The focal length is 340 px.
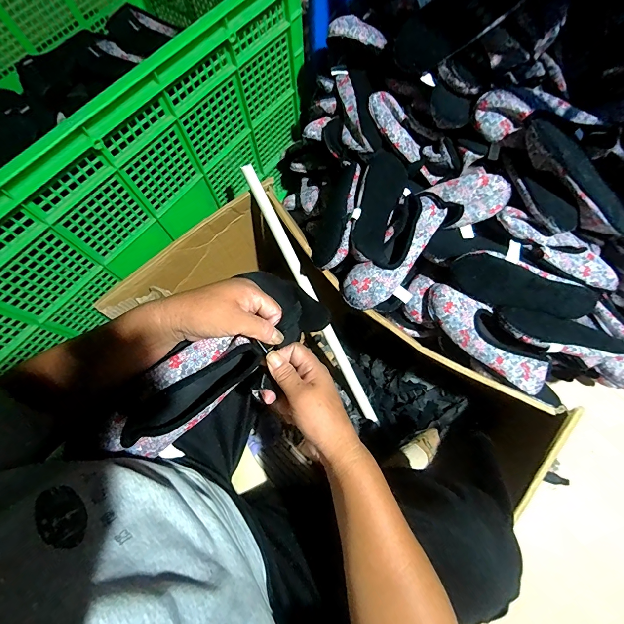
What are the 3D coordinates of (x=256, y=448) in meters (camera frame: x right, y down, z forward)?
(-0.094, 0.234, 0.574)

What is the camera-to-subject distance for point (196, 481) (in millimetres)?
409

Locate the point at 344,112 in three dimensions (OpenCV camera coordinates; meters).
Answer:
(0.070, -0.428, 0.719)

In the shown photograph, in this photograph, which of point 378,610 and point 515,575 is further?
point 515,575

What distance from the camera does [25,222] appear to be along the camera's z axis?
1.694 feet

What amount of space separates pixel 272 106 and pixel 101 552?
0.862 metres

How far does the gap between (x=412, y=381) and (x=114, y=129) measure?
29.90 inches

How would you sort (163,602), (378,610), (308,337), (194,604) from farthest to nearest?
(308,337)
(378,610)
(194,604)
(163,602)

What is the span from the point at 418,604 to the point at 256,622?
0.455 feet

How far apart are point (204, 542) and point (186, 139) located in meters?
0.667

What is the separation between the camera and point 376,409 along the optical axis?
2.600 feet

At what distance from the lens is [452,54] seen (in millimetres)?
617

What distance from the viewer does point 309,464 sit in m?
0.577

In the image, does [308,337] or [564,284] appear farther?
[308,337]

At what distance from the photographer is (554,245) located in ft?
2.116

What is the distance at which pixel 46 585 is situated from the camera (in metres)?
0.196

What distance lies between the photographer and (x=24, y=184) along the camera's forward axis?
1.563 ft

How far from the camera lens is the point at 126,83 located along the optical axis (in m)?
0.502

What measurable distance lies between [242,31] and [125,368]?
2.072ft

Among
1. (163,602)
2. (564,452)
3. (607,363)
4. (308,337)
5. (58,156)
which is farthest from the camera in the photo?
(564,452)

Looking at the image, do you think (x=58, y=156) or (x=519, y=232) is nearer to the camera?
(x=58, y=156)

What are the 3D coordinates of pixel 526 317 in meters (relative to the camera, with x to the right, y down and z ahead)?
(0.398, 0.010, 0.621)

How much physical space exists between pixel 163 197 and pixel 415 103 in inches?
22.30
